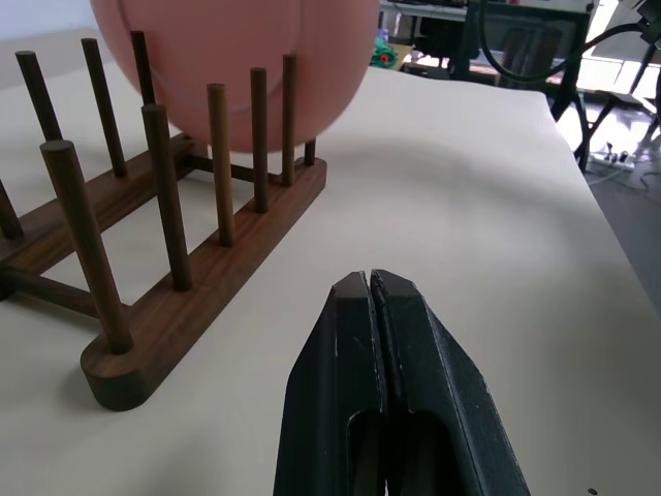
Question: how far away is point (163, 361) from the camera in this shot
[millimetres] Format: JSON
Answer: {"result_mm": 159}

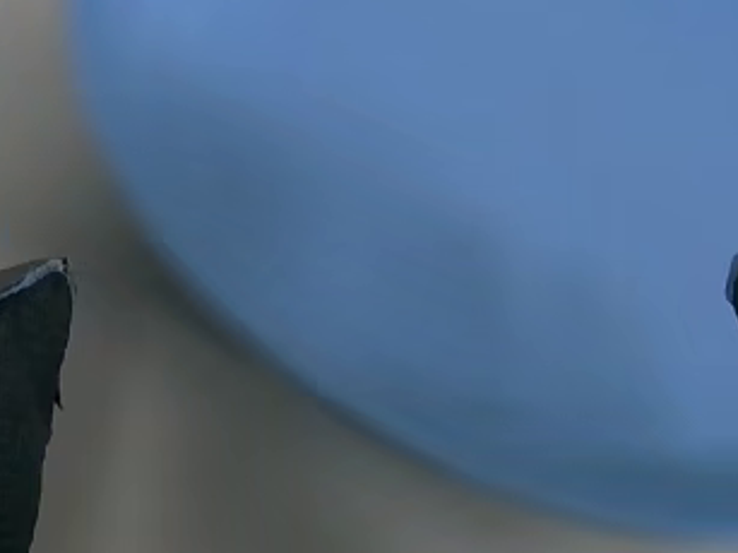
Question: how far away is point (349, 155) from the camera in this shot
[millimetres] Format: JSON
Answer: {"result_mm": 161}

